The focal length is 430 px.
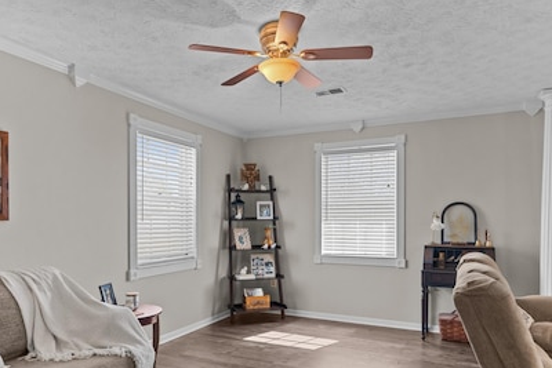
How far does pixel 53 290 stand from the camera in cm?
285

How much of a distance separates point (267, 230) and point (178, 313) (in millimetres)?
1687

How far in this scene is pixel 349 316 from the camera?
5.43 metres

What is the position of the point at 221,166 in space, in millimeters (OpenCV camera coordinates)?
(-716, -217, 5702)

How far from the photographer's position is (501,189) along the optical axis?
4825 millimetres

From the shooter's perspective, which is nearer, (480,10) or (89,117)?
(480,10)

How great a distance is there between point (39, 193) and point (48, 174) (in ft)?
0.59

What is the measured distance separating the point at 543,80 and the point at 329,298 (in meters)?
3.32

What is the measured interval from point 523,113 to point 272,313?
12.1 feet

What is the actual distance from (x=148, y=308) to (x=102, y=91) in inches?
77.9

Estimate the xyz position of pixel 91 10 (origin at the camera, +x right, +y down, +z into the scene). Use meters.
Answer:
(-1.11, -1.03, 2.69)

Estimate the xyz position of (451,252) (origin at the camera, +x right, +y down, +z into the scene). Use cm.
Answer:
(194, 77, 480)

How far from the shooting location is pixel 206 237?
5.32 meters

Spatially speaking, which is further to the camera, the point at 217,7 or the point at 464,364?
the point at 464,364

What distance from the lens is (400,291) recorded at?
5.16 m

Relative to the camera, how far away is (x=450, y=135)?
201 inches

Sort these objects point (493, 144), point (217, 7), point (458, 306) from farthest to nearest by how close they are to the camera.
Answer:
point (493, 144), point (217, 7), point (458, 306)

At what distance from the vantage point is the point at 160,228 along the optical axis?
15.1ft

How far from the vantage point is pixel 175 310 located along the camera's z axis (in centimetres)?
469

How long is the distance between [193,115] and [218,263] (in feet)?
6.21

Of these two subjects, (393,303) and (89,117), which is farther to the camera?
(393,303)

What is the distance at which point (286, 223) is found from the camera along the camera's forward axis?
233 inches

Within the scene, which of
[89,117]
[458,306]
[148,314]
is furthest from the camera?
[89,117]
